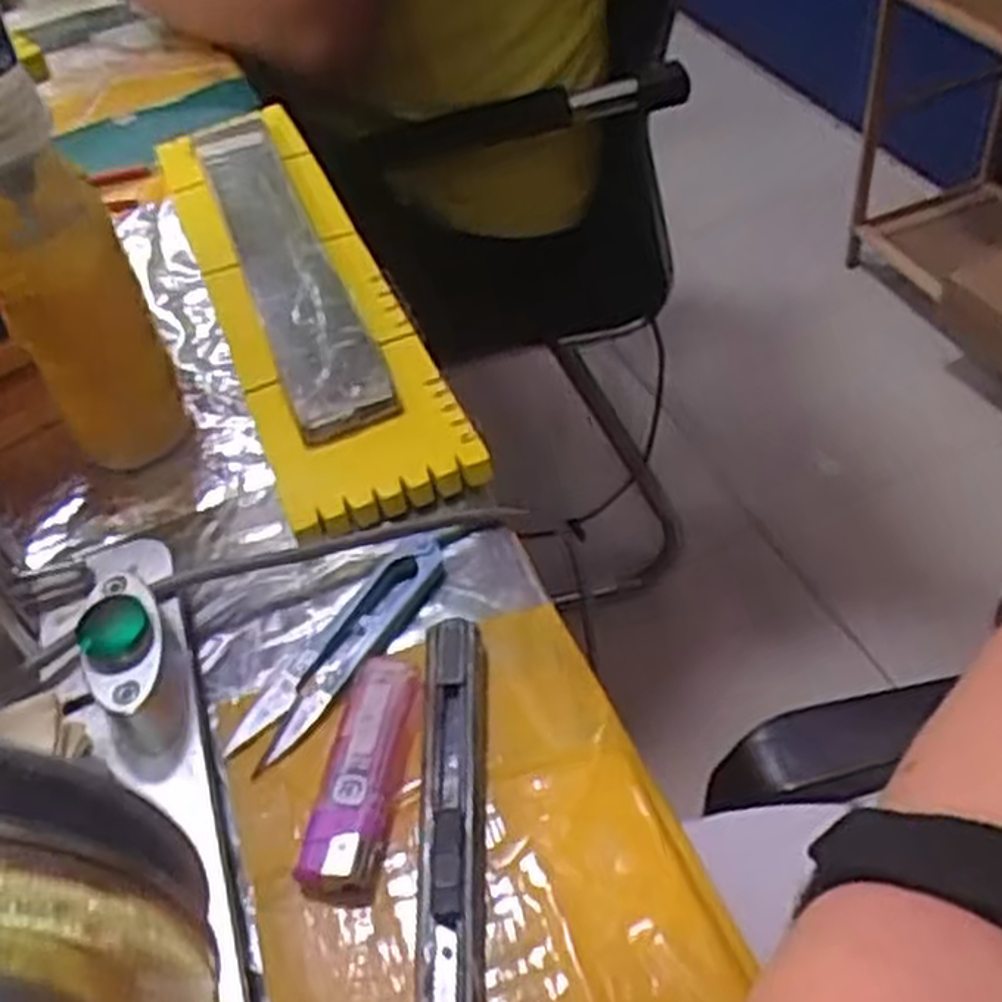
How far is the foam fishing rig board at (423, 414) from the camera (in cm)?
54.4
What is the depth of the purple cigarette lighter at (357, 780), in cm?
34.1
